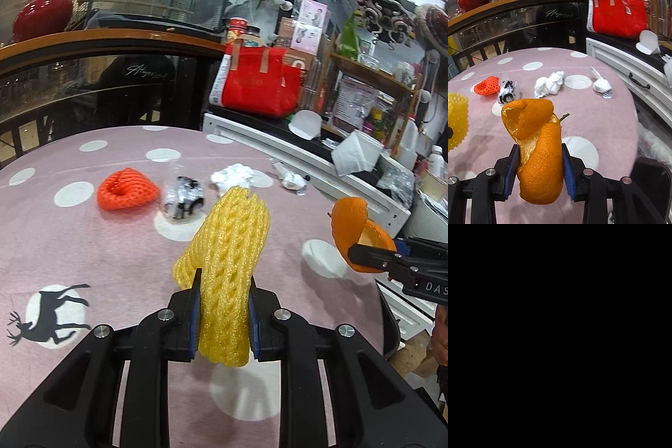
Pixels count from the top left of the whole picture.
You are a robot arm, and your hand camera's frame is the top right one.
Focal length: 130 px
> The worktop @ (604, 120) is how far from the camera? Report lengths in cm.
roughly 22.9 cm
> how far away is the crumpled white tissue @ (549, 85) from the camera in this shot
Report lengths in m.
roughly 0.280 m
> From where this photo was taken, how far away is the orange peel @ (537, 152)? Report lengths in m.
roughly 0.091 m
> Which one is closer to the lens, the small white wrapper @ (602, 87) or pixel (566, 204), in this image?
pixel (566, 204)
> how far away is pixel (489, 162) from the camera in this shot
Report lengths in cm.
roughly 18.2 cm
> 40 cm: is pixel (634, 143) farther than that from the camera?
no
